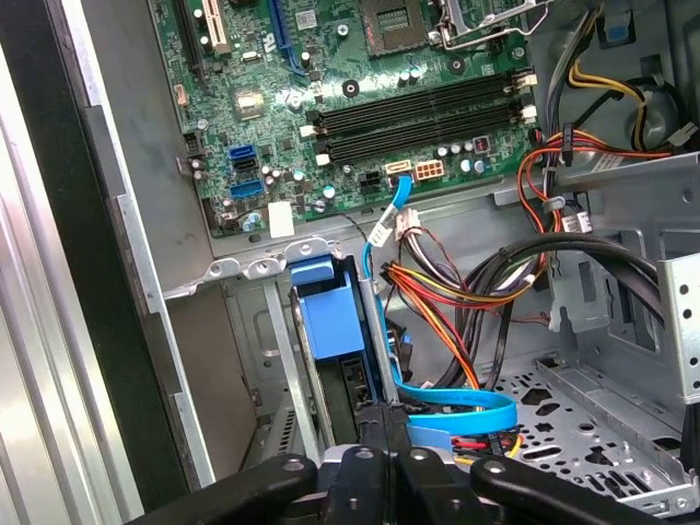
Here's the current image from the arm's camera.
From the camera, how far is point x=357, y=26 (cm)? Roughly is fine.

about 31 cm

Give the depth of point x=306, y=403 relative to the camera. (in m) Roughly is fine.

about 0.19 m

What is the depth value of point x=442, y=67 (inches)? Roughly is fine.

about 12 in

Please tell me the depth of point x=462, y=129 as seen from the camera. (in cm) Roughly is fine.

about 31 cm

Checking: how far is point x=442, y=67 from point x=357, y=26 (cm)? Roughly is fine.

about 7 cm

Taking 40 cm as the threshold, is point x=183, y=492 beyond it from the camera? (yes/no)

no

